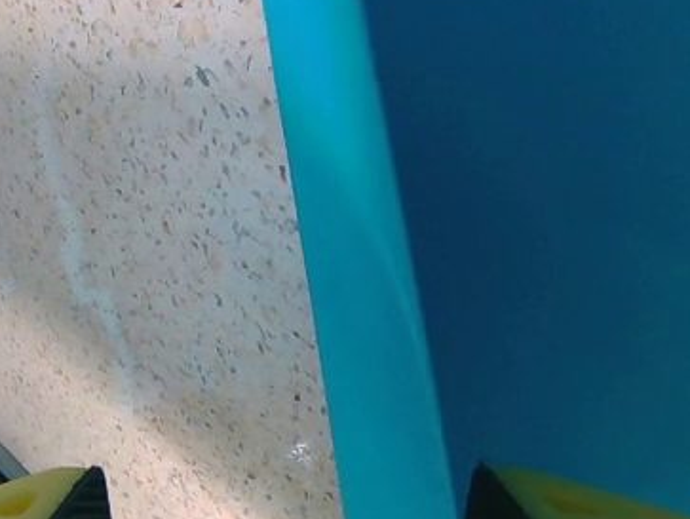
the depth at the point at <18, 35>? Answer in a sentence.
The point at <18, 35> appears at a camera distance of 21.8 cm.

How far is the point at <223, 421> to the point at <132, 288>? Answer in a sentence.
As the crow flies, the point at <223, 421> to the point at <132, 288> is 5.0 cm.

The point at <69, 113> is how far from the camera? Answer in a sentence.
The photo places the point at <69, 113> at a depth of 21.4 cm.

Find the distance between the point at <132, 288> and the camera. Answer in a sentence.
The point at <132, 288> has a depth from the camera of 22.9 cm.

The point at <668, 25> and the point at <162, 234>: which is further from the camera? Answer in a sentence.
In this photo, of the point at <668, 25> and the point at <162, 234>, the more distant one is the point at <162, 234>.

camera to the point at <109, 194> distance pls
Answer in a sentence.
Seen from the camera, the point at <109, 194> lies at a depth of 21.5 cm.

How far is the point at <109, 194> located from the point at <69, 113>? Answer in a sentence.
The 3D distance between the point at <109, 194> and the point at <69, 113> comes to 2.8 cm.

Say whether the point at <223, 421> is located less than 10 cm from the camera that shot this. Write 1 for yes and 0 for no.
0

